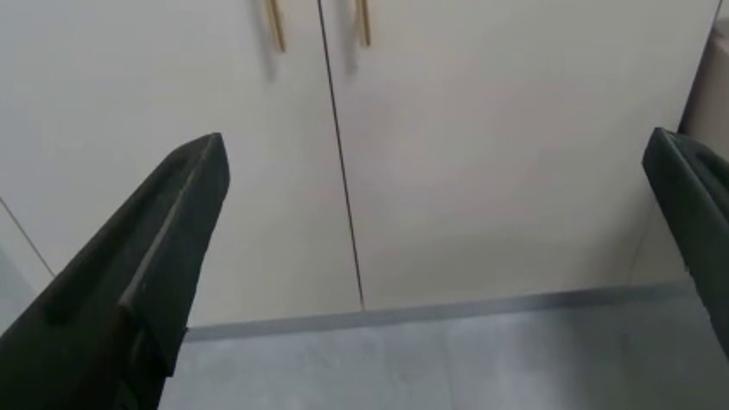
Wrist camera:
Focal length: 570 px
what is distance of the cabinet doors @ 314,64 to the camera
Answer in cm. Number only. 57.0
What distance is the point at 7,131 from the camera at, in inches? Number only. 23.8
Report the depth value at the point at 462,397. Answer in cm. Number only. 85.6
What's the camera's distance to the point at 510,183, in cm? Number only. 69.3
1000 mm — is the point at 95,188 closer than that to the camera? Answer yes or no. Yes
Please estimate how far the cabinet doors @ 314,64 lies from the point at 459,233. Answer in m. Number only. 0.309
